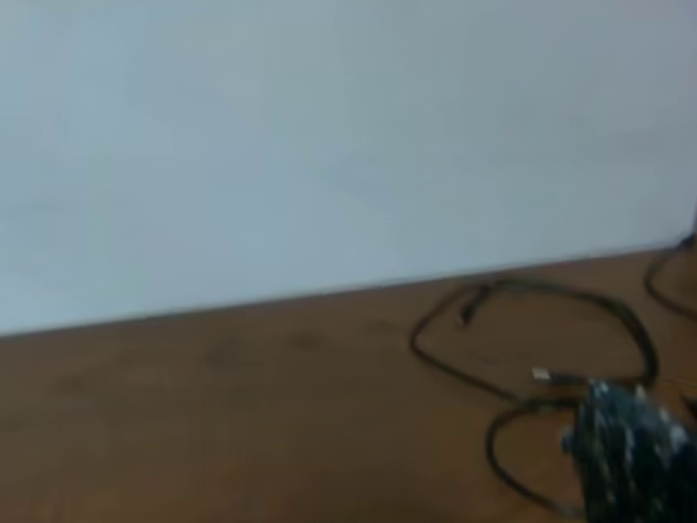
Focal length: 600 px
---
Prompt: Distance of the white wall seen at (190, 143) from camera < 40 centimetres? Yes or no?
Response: no

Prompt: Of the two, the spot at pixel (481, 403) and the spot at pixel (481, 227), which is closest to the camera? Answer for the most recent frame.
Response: the spot at pixel (481, 403)

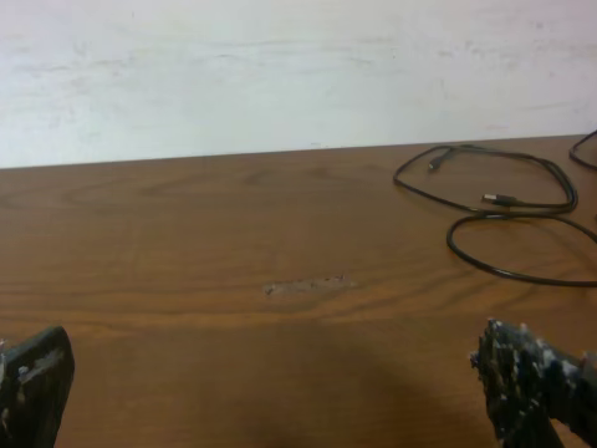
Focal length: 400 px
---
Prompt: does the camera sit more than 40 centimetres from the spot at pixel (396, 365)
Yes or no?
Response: no

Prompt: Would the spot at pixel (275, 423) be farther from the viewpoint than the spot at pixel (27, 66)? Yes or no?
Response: no

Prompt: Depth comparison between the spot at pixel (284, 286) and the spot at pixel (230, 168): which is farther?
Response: the spot at pixel (230, 168)

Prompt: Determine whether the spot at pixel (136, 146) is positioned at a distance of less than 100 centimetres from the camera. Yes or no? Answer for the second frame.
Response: yes

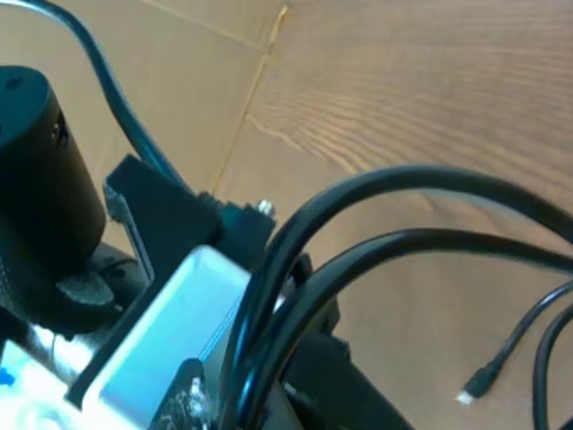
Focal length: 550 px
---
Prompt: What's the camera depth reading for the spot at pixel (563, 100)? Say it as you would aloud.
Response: thirty-nine centimetres

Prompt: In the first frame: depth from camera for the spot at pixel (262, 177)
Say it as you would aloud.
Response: sixty centimetres

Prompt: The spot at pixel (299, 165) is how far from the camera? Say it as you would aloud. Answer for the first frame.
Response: sixty centimetres

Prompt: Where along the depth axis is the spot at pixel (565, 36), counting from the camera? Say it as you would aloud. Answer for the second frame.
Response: fifty-eight centimetres

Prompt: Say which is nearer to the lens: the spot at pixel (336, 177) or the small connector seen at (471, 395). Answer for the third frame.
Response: the small connector seen at (471, 395)

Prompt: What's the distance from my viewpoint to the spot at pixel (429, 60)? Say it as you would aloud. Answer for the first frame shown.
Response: fifty-nine centimetres

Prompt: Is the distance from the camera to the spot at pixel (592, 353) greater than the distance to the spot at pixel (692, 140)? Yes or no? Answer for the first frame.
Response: no

